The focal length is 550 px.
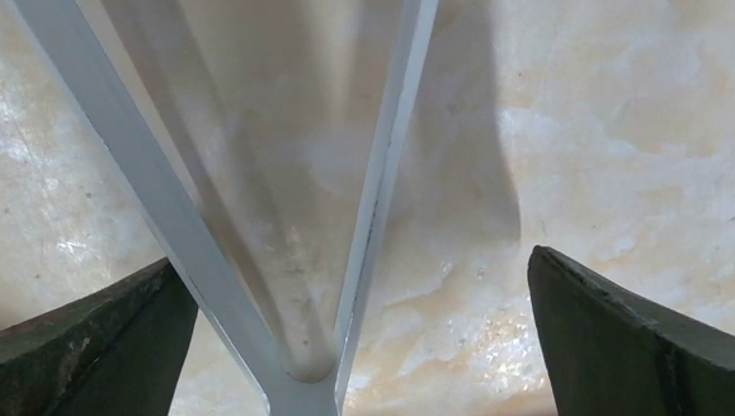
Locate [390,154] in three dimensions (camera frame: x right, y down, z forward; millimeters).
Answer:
(6, -14, 143)

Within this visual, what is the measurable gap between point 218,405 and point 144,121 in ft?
0.32

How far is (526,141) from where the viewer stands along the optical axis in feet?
0.47

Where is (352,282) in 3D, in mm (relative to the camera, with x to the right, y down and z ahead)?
(-4, 21, 161)

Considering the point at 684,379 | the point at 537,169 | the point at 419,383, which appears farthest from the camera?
the point at 419,383

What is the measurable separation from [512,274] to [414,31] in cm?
7.9

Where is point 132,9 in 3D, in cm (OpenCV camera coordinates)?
(-5.3, -4.4, 12.1)

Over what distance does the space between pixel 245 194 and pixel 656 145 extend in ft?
0.37

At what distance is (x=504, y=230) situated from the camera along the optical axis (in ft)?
0.52

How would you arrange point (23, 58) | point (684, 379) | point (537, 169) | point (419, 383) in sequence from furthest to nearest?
point (419, 383) > point (537, 169) > point (23, 58) > point (684, 379)

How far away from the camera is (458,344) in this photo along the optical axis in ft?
0.58

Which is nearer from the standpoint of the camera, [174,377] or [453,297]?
[174,377]

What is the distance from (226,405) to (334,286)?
57 millimetres

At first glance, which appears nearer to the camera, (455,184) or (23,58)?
(23,58)

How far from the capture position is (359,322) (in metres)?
0.17

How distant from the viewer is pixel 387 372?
0.587 feet

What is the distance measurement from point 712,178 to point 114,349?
159mm

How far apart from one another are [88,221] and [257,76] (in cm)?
6.0

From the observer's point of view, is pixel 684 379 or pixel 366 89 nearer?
pixel 684 379

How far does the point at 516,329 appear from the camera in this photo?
175mm

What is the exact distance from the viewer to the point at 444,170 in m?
0.15

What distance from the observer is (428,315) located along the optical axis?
0.557 feet

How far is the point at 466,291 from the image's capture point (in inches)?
6.55
